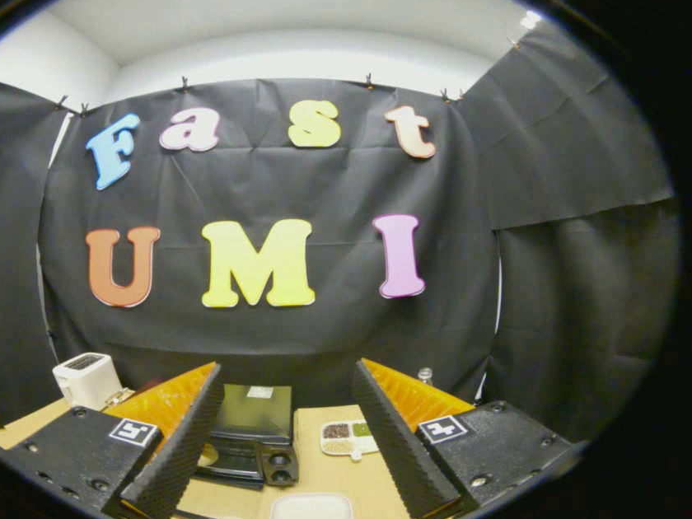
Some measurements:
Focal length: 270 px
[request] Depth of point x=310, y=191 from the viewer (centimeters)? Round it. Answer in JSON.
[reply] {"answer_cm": 84}
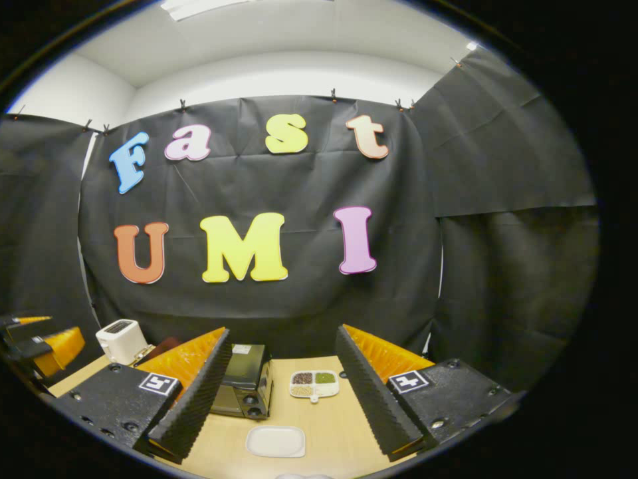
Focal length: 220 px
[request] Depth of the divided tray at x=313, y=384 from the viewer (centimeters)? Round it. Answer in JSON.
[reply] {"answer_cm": 54}
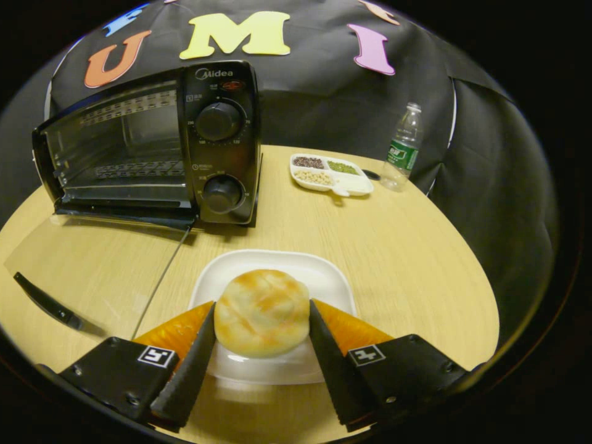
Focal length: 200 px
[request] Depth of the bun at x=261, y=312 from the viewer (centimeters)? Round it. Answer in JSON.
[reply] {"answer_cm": 11}
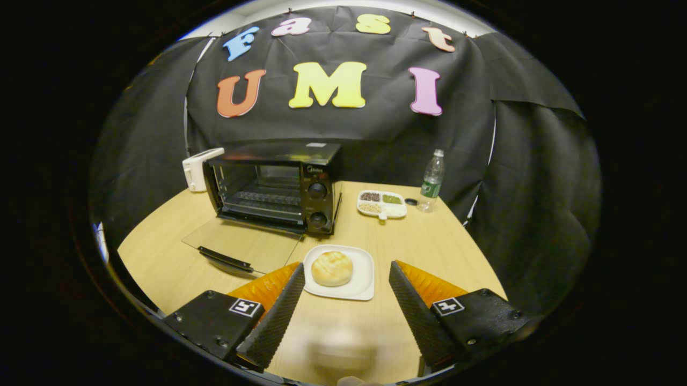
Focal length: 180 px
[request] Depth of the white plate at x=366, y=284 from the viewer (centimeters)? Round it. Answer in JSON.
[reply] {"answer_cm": 28}
